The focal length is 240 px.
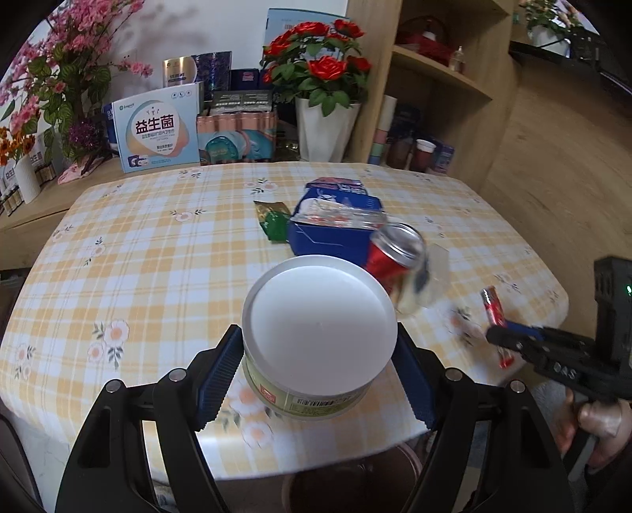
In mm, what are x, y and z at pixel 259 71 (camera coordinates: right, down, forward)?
(-176, -611, 587)

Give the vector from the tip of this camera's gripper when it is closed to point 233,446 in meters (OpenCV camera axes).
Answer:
(-0.070, 0.125, 0.027)

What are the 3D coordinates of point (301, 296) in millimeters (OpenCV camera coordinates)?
(-6, 16, 111)

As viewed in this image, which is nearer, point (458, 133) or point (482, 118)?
point (482, 118)

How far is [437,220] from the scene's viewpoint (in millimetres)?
468

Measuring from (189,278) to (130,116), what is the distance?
1.853 ft

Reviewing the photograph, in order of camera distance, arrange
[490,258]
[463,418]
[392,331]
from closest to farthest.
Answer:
[463,418], [392,331], [490,258]

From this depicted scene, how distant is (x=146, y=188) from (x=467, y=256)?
676mm

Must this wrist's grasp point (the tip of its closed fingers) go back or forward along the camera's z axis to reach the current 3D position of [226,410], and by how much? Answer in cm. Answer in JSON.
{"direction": "forward", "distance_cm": 4.9}

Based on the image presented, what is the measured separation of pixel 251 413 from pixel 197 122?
1.955 ft

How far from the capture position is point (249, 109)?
572 mm

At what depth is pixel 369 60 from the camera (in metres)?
0.472

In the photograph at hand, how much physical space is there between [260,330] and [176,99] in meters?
0.661

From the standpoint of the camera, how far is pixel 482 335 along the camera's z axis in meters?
0.271

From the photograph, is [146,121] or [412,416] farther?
[146,121]

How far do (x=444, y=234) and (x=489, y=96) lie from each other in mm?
577

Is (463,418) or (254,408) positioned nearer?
(463,418)

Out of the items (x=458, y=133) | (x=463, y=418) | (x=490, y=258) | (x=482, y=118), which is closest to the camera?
(x=463, y=418)

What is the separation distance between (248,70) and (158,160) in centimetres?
40.0

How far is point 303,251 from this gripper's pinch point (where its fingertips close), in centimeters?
17.3

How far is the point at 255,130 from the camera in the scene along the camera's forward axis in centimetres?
51.0

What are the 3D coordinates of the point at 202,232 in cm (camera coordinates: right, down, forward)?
(-17.2, -4.6, 34.4)

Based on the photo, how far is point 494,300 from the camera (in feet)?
0.619

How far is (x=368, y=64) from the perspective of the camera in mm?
462

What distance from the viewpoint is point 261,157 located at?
0.562 m

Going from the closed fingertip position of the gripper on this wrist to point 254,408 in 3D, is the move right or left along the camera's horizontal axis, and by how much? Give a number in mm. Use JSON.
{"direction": "left", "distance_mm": 53}

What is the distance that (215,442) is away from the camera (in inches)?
6.14
